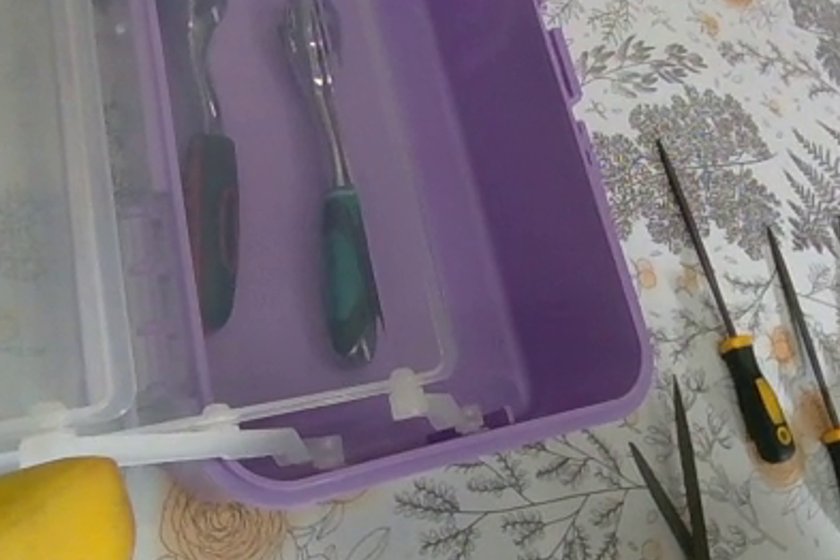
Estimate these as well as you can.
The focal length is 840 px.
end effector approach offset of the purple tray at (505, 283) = 9 inches.
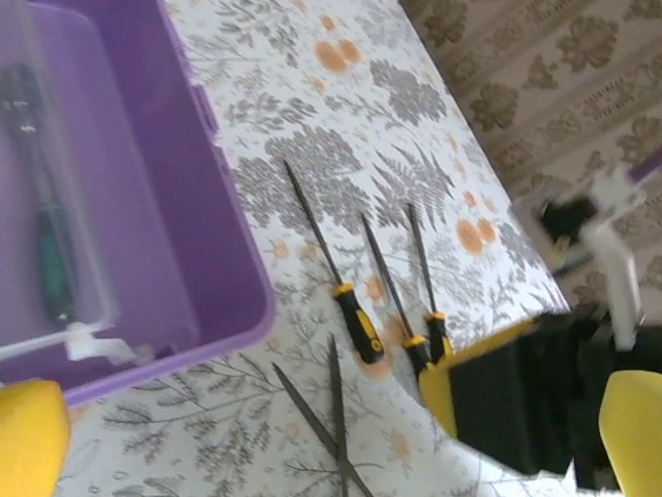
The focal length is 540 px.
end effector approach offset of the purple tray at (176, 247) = 8 inches.
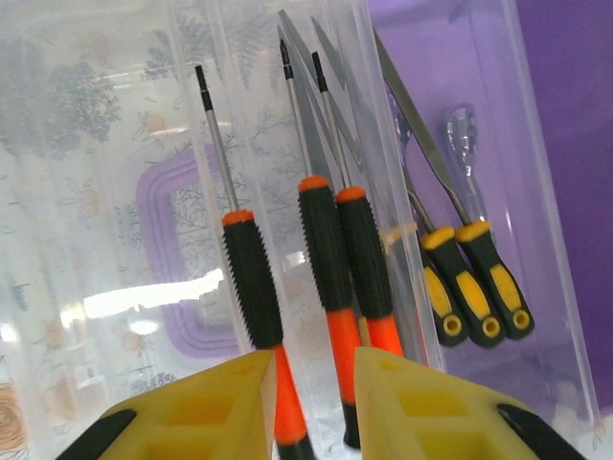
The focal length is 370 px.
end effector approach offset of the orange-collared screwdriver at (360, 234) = 2 inches.
